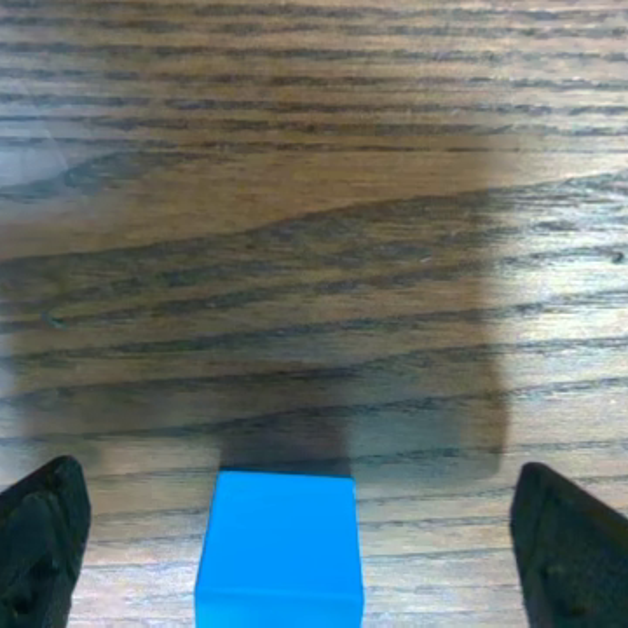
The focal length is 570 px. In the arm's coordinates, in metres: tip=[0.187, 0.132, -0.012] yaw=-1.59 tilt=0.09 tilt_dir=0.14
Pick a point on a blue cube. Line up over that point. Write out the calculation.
Blue cube: at (279, 557)
Going straight down, the gripper lands at: (292, 495)
Error right in the picture: about -0.001 m
Error up in the picture: about -0.004 m
Picture right, in the arm's axes = (cos(yaw), sin(yaw)) = (cos(-1.59), sin(-1.59)) = (-0.019, -1.000)
Picture up, in the arm's axes = (-sin(yaw), cos(yaw)) = (1.000, -0.019)
Move = error right * picture right + error up * picture up = -0.001 * (-0.019, -1.000) + (-0.004) * (1.000, -0.019) = (-0.004, 0.001) m
New position = tip + move = (0.187, 0.132) + (-0.004, 0.001) = (0.183, 0.133) m
Length of the move = sqrt((-0.004)^2 + 0.001^2) = 0.004 m
Lined up already (within 0.02 m)? 0.004 < 0.02, so yes
